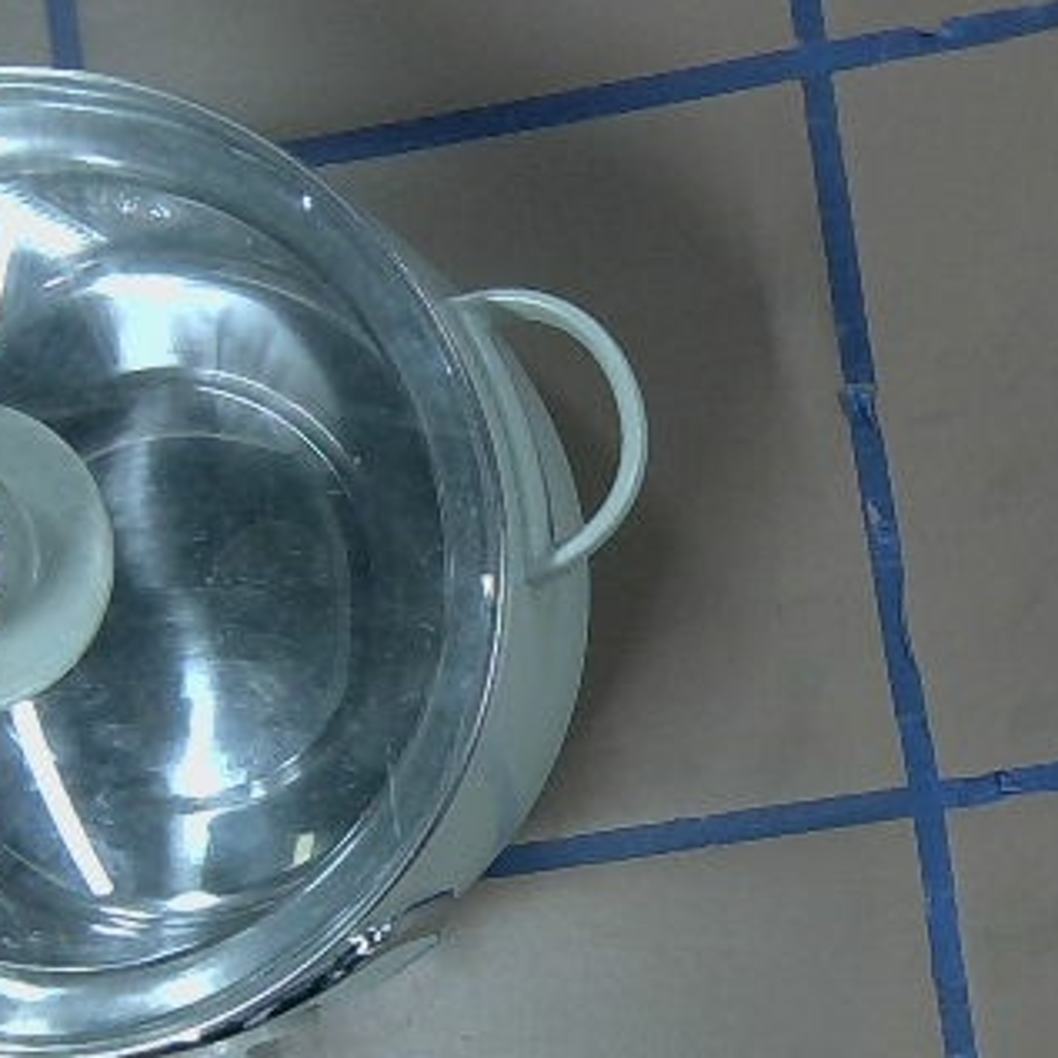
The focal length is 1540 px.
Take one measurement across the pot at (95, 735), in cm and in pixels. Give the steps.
Actual span ~ 23.7 cm
Edge pixels: (140, 91), (140, 1052)
Apparent span = 1052 - 91 = 961 px
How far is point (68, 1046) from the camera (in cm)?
38.8
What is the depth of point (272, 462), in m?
0.475
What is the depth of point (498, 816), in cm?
45.4
